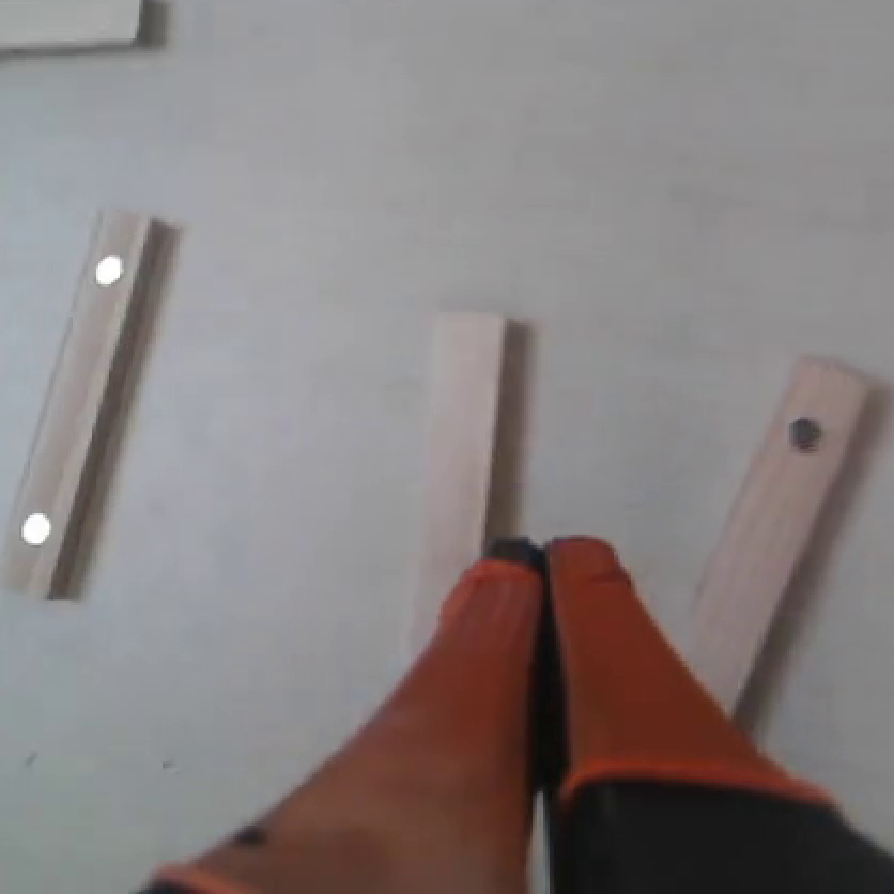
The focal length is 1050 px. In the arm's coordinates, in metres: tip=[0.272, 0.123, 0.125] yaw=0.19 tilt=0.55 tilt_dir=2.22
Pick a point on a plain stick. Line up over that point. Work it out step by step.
Plain stick: at (456, 456)
Going straight down, the gripper lands at: (690, 542)
Error right in the picture: about -0.060 m
Error up in the picture: about 0.020 m
Picture right, in the arm's axes = (cos(yaw), sin(yaw)) = (cos(0.19), sin(0.19)) = (0.982, 0.189)
Picture up, in the arm's axes = (-sin(yaw), cos(yaw)) = (-0.189, 0.982)
Move = error right * picture right + error up * picture up = -0.060 * (0.982, 0.189) + 0.020 * (-0.189, 0.982) = (-0.063, 0.008) m
Target = tip + move = (0.272, 0.123) + (-0.063, 0.008) = (0.209, 0.131) m
Distance to move = sqrt((-0.063)^2 + 0.008^2) = 0.064 m
Already lined up (within 0.02 m)? 0.064 >= 0.02, so no
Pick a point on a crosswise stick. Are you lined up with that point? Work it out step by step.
Crosswise stick: at (5, 22)
Going straight down, the gripper lands at: (690, 542)
Error right in the picture: about -0.214 m
Error up in the picture: about 0.152 m
Picture right, in the arm's axes = (cos(yaw), sin(yaw)) = (cos(0.19), sin(0.19)) = (0.982, 0.189)
Picture up, in the arm's axes = (-sin(yaw), cos(yaw)) = (-0.189, 0.982)
Move = error right * picture right + error up * picture up = -0.214 * (0.982, 0.189) + 0.152 * (-0.189, 0.982) = (-0.239, 0.109) m
Target = tip + move = (0.272, 0.123) + (-0.239, 0.109) = (0.033, 0.232) m
Distance to move = sqrt((-0.239)^2 + 0.109^2) = 0.263 m
Lined up (within 0.02 m)? 0.263 >= 0.02, so no
